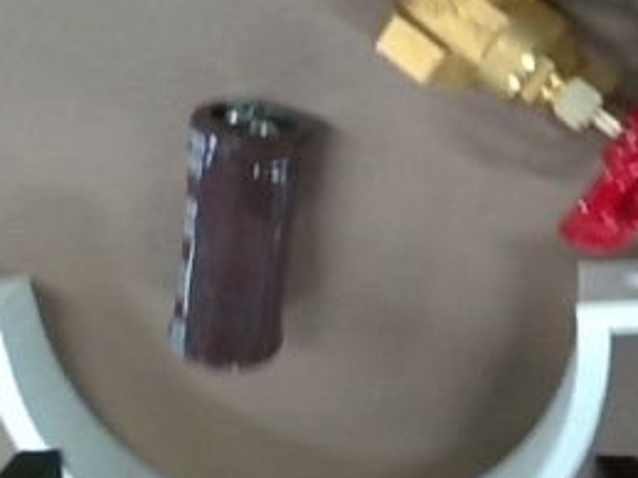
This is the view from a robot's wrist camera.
Input: Check the length of the dark brown electrolytic capacitor. [centimetres] Roughly is fine. Say it as you would aloud.
Output: six centimetres
Input: how far apart the brass valve seen at (469, 23) and the dark brown electrolytic capacitor seen at (245, 151)
[centimetres] Roughly is fine. Say it as you would aloud.
Output: six centimetres
Input: What's the range from the camera to the dark brown electrolytic capacitor in centimetres? Roughly is fine. Say it as you would aloud.
Output: twenty-two centimetres
